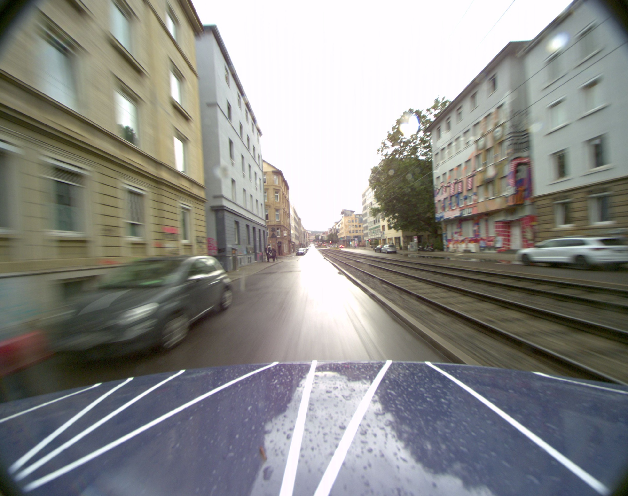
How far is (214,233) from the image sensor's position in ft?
51.5

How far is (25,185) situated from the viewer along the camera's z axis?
4907 millimetres

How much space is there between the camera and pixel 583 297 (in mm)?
5926

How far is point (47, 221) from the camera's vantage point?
212 inches

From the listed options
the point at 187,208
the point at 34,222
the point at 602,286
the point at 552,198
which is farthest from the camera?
the point at 552,198

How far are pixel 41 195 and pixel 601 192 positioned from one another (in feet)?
78.6

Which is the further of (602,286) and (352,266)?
(352,266)

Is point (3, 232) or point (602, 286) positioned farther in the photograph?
point (602, 286)

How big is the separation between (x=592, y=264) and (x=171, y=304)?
1637 centimetres

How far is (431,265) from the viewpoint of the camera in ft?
50.1

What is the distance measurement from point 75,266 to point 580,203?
79.2 ft

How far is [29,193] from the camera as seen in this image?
16.2ft

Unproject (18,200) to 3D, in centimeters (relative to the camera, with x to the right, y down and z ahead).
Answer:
(-640, -108, 475)

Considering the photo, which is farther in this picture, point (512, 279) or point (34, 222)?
point (512, 279)

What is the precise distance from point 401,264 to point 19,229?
18.7 meters

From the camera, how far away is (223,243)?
15.7 meters

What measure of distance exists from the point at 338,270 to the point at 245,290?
27.3 ft

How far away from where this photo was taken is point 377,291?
791 centimetres

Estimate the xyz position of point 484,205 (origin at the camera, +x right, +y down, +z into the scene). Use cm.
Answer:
(1727, -453, 2251)

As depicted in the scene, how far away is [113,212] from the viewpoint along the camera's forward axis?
7.04 meters

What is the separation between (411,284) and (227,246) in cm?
1237

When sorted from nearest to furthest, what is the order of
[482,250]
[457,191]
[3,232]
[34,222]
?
[3,232] → [34,222] → [482,250] → [457,191]

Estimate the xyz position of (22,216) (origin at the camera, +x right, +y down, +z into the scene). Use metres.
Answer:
(-6.39, -0.74, 4.81)
